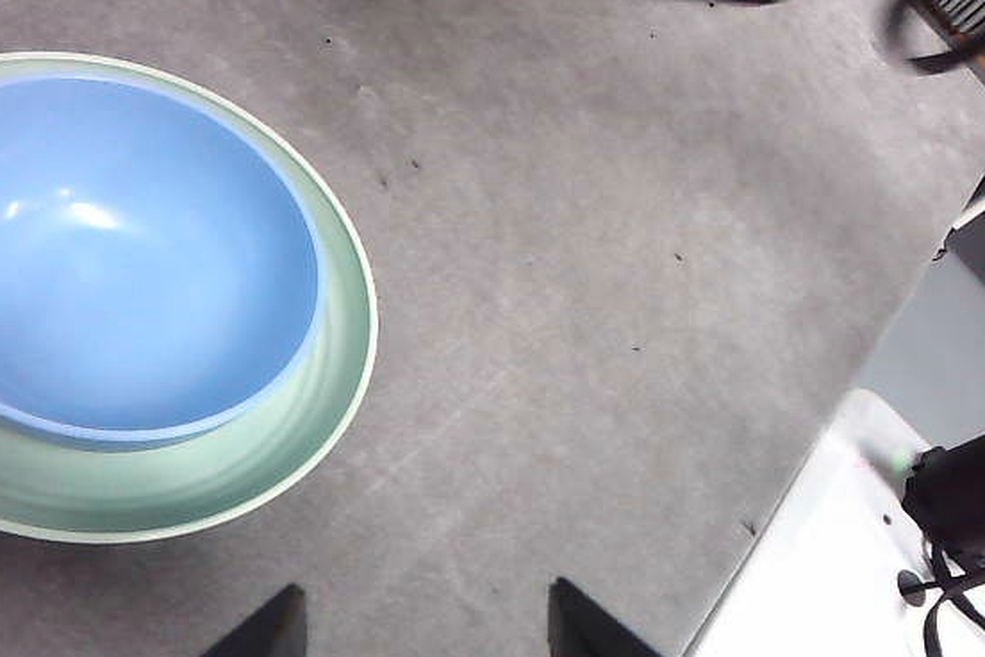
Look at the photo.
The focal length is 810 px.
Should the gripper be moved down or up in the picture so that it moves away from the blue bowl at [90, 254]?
Down
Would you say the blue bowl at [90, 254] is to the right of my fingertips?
No
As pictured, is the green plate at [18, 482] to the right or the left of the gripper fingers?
Left
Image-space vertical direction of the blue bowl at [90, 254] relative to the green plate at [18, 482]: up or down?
Up
